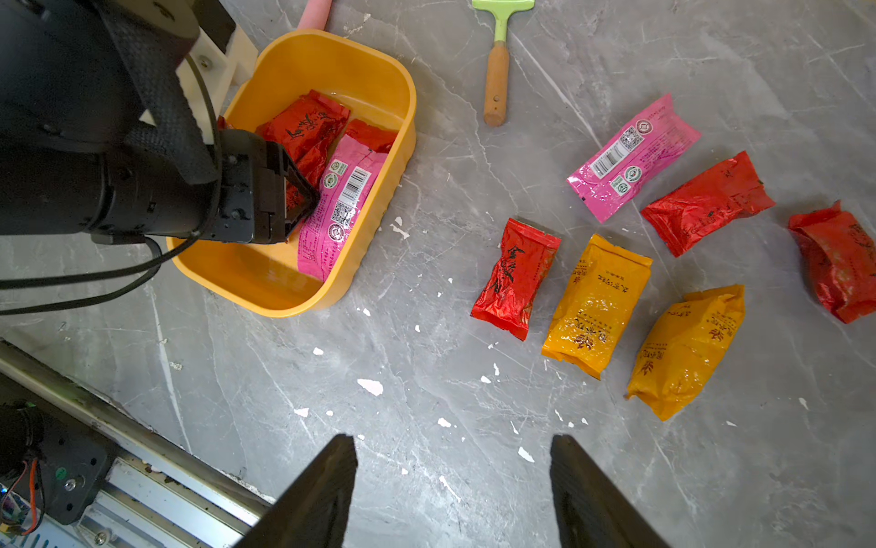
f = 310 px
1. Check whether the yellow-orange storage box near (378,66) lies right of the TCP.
No
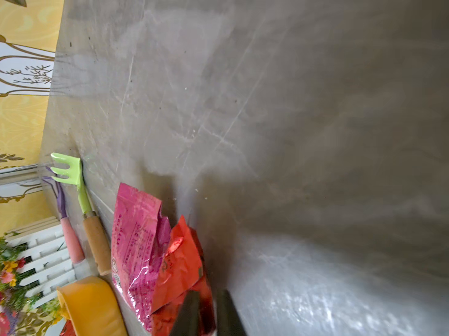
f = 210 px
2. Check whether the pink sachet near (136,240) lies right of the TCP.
No
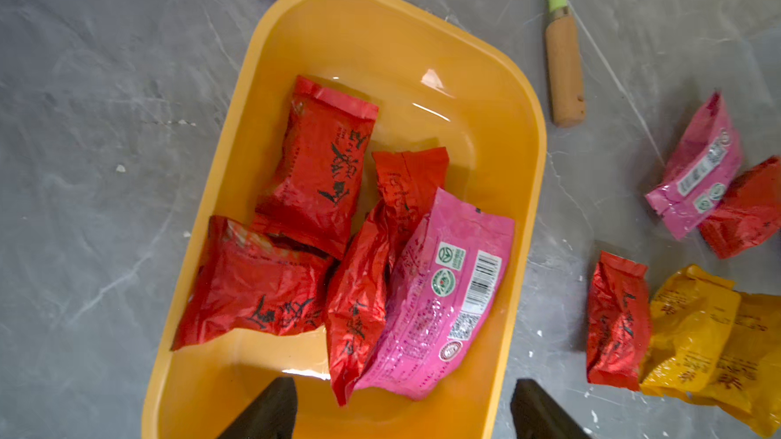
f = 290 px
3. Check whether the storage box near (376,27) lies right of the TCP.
No
